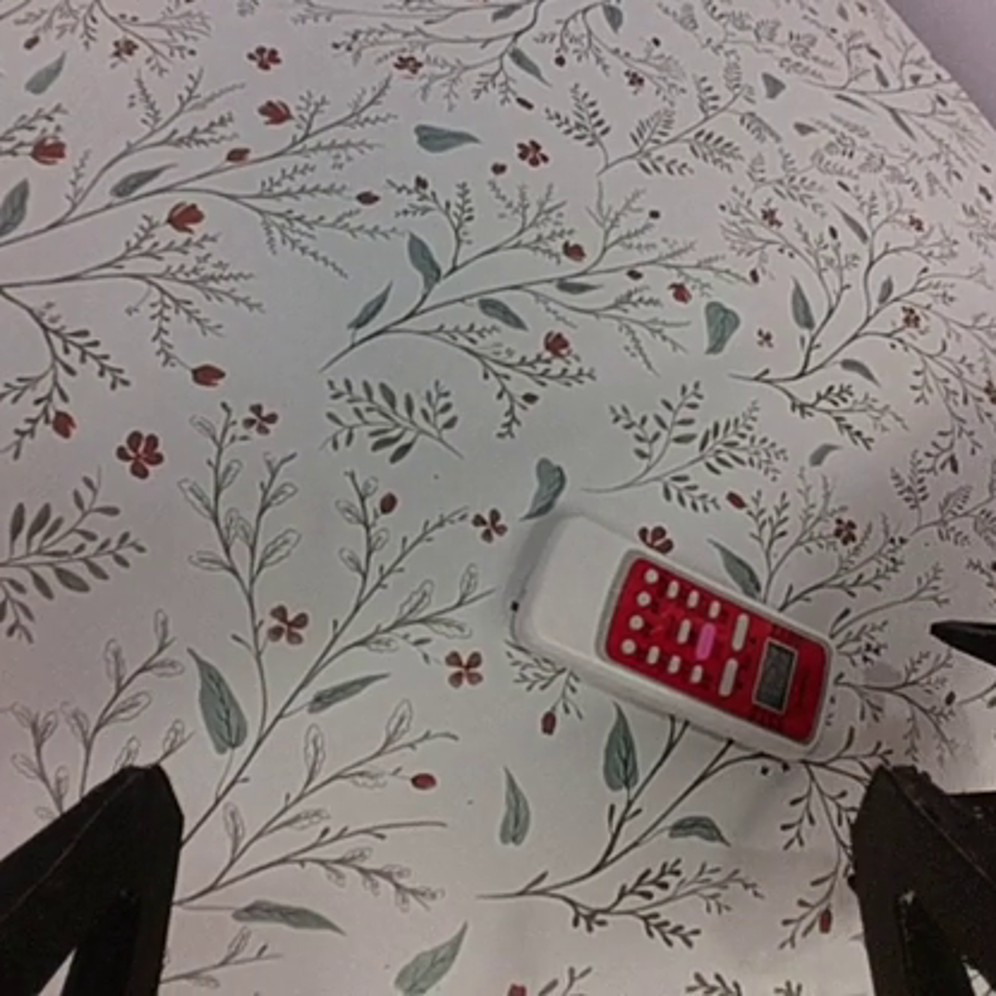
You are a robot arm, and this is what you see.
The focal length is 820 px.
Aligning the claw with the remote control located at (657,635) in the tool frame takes 5.0 centimetres right and 10.6 centimetres down.
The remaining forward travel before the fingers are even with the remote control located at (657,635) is 16.1 centimetres.
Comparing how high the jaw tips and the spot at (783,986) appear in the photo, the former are higher.
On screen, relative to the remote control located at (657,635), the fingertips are lower.
